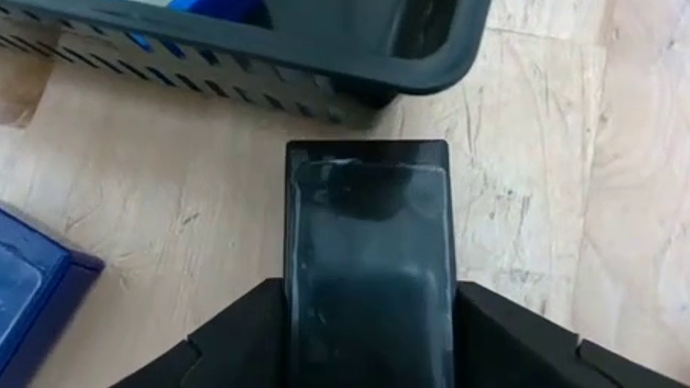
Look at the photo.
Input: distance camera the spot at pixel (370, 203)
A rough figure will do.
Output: 4 in
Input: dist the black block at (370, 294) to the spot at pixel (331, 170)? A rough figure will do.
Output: 1 in
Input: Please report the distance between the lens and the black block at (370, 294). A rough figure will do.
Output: 4 in
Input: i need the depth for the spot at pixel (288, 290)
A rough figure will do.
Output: 4 in
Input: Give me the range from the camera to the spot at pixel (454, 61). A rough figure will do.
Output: 3 in
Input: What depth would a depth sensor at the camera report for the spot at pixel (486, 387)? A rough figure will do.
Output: 3 in
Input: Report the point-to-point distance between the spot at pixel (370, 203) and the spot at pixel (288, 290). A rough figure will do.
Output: 1 in
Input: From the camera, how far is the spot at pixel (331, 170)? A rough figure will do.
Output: 4 in
